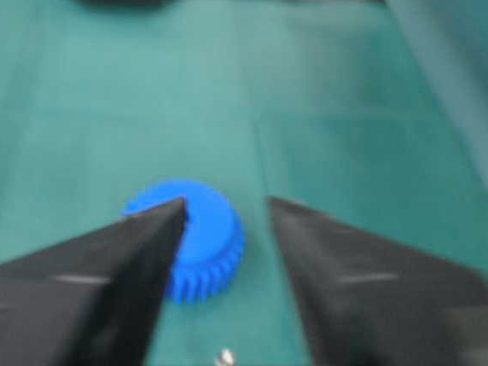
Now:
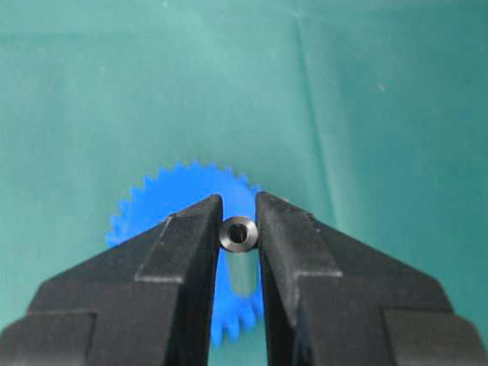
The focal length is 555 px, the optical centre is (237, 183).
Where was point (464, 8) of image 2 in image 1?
[372, 134]
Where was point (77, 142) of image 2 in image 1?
[115, 181]
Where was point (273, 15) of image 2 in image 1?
[249, 126]
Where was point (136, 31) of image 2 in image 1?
[159, 127]
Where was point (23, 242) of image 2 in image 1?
[73, 231]
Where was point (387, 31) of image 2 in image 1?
[322, 141]
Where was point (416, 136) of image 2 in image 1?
[340, 196]
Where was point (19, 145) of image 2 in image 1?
[76, 179]
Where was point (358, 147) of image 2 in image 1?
[302, 199]
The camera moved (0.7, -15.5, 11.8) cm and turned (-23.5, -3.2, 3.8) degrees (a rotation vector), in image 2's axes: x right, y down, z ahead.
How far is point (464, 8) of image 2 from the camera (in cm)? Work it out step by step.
Same point in image 1: (372, 134)
Lens distortion: small
Corrected for the turn = (372, 134) rotated by (23.5, 3.2, -3.8) degrees = (415, -134)
Shift in y = -134 − 8 = -142 px
Pixels from centre = -134 − 183 = -317 px
Depth = (focal length × move down − pixels from centre × move ahead) ÷ shift = (555 × (-15.5) − (-317) × 11.8) ÷ (-142) = (-8602.5 − (-3740.6)) ÷ (-142) = -4861.9 ÷ (-142) = 34.2 cm
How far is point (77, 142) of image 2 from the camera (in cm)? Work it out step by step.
Same point in image 1: (115, 181)
Lens distortion: small
Corrected for the turn = (115, 181) rotated by (23.5, 3.2, -3.8) degrees = (130, -51)
Shift in y = -51 − 142 = -193 px
Pixels from centre = -51 − 183 = -234 px
Depth = (focal length × move down − pixels from centre × move ahead) ÷ shift = (555 × (-15.5) − (-234) × 11.8) ÷ (-193) = (-8602.5 − (-2761.2)) ÷ (-193) = -5841.3 ÷ (-193) = 30.3 cm
